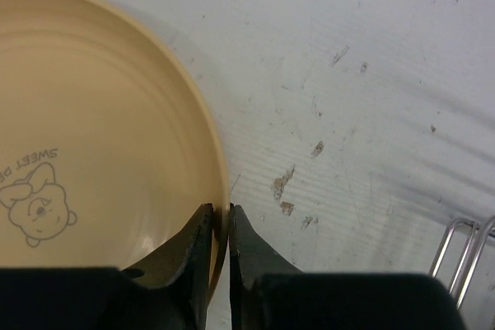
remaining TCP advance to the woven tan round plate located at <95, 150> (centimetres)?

4.3 cm.

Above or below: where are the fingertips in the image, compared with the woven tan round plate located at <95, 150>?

Below.

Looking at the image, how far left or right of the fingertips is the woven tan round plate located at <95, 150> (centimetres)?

Left 6.7 cm.

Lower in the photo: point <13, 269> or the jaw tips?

Point <13, 269>.

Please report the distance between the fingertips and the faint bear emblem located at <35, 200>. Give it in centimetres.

10.2 cm.

